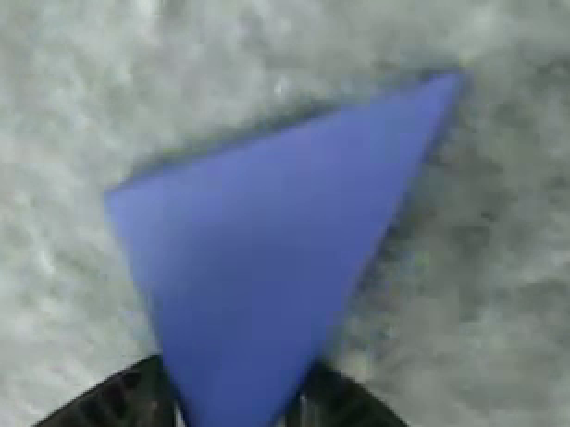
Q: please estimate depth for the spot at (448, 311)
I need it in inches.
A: 5.1
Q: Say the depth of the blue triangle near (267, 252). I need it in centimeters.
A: 11.7
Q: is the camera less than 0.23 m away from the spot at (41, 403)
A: yes
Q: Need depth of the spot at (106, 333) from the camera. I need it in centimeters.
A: 13.2
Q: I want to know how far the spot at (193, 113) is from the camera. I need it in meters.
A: 0.123
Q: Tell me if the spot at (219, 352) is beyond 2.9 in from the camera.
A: yes
